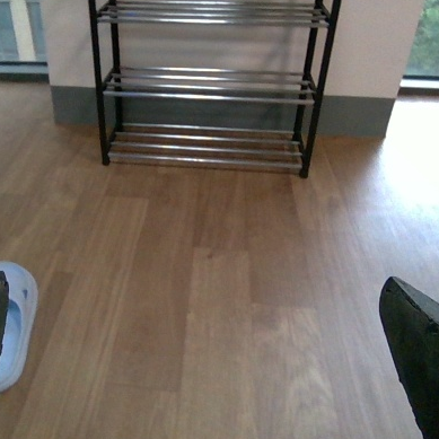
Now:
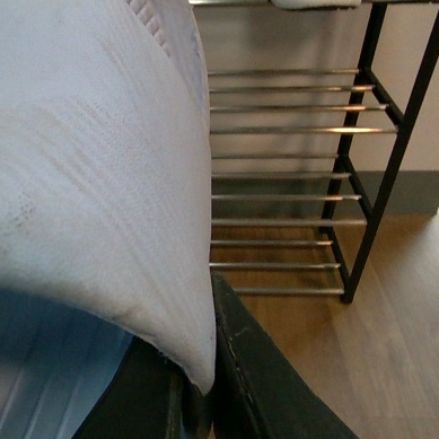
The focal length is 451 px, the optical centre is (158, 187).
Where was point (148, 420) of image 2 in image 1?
on the gripper
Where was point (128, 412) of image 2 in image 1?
on the gripper
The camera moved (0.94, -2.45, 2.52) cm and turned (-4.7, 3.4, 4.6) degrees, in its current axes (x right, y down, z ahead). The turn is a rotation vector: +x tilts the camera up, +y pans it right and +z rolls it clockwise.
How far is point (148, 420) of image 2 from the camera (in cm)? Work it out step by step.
Match in image 1: it moves with the camera, so can't triangulate
Depth ≈ 5.9 cm
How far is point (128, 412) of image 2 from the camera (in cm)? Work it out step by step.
Match in image 1: it moves with the camera, so can't triangulate
Depth ≈ 6.0 cm
